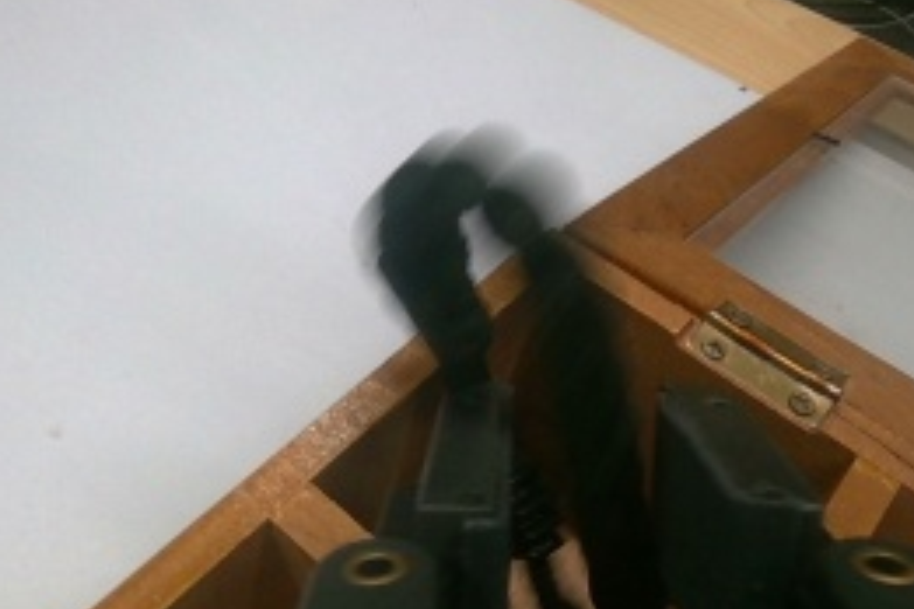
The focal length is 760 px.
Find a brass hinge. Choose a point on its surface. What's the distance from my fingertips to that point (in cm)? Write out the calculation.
Where the fingertips would meet: pixel (560, 439), depth ~ 11.2 cm
Brass hinge: pixel (754, 355), depth ~ 12.4 cm
Forward = object depth - fingertip depth = 12.4 - 11.2 = 1.2 cm
Right of the fingertips ~ 3.3 cm
Down from the fingertips ~ -1.3 cm
Distance = sqrt(forward**2 + right**2 + down**2) = sqrt(1.2**2 + 3.3**2 + (-1.3)**2) = 3.7 cm
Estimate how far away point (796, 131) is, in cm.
19.5
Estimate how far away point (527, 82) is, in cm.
24.1
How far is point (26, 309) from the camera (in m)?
0.176
